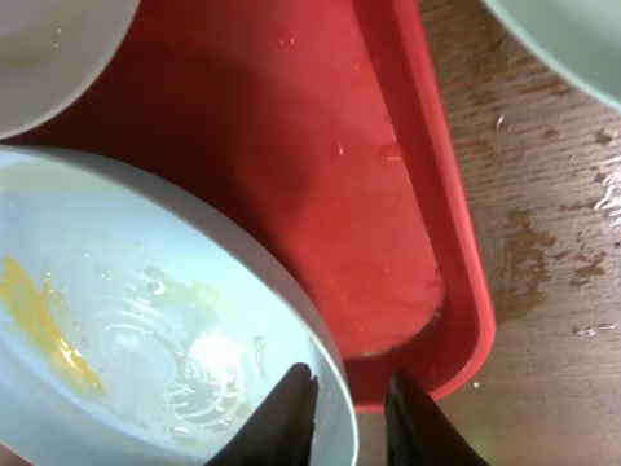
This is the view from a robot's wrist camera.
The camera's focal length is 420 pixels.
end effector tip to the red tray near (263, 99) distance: 3 inches.
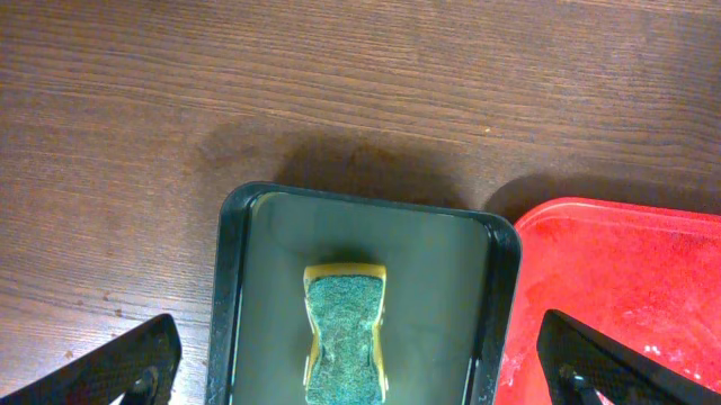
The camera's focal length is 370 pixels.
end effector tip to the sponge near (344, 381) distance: 7 inches.
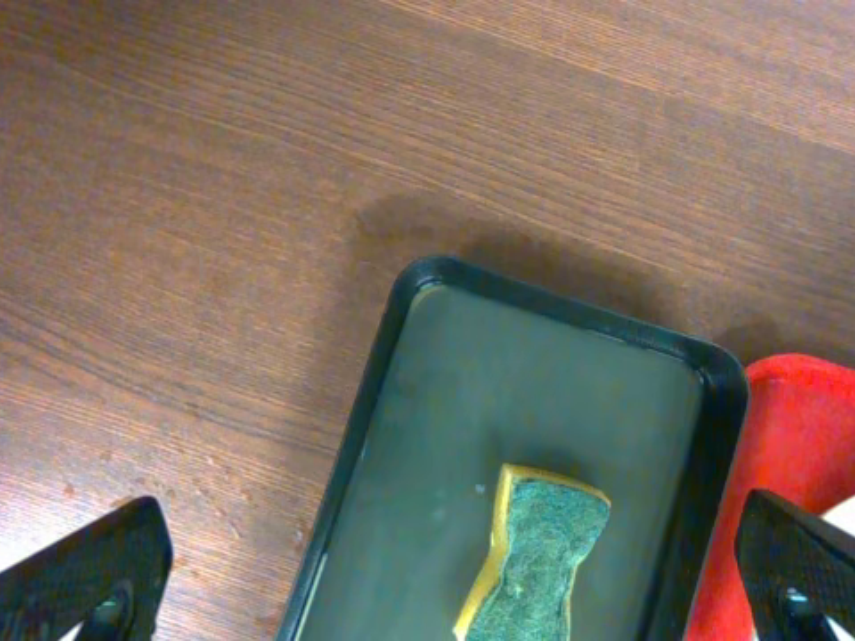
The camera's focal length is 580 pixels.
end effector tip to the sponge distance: 8 inches.
